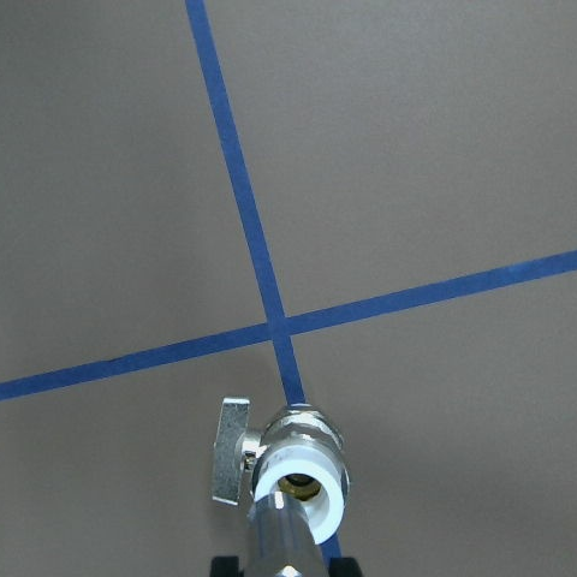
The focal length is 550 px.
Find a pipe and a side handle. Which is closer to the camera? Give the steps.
Pipe: pixel (274, 542), depth ≈ 15.5 cm
Side handle: pixel (233, 450), depth ≈ 25.8 cm
Compare the depths: 15.5 < 25.8
Answer: pipe
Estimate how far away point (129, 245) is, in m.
0.313
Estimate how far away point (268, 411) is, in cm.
30.5
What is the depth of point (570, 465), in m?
0.286
